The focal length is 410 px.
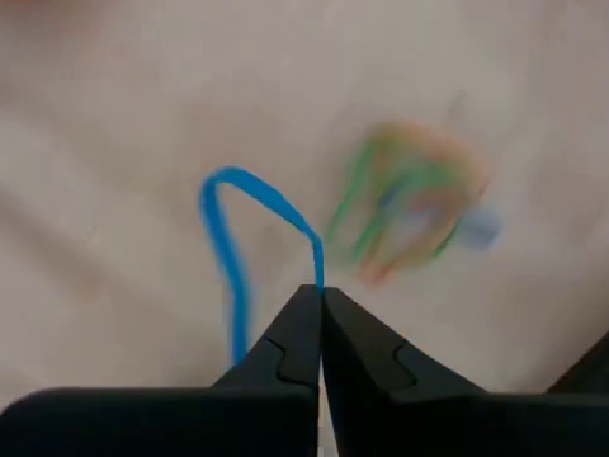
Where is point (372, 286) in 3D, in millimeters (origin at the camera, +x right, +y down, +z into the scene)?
(41, 35, 256)

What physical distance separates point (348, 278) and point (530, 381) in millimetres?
153

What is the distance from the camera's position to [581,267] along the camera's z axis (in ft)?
0.895

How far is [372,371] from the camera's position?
0.215 ft

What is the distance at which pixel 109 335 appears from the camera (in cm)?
24.2

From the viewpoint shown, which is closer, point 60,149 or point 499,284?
point 60,149

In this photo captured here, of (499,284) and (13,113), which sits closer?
(13,113)

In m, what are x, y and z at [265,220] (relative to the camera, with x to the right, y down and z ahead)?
(-0.023, -0.005, 0.238)

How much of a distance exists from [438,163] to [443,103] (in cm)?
3.3

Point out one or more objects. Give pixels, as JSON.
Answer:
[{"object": "blue rubber band", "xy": [235, 241]}]

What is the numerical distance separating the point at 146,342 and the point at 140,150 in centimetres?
11.4

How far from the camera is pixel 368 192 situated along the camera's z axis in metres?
0.242

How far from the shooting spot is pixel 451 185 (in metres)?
0.248

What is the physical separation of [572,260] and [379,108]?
16.1 cm

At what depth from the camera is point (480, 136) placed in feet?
0.801

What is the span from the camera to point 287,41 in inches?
8.57

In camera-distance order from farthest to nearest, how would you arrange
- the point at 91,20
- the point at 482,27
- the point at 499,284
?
the point at 499,284 > the point at 482,27 > the point at 91,20

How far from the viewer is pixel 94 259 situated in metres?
0.230
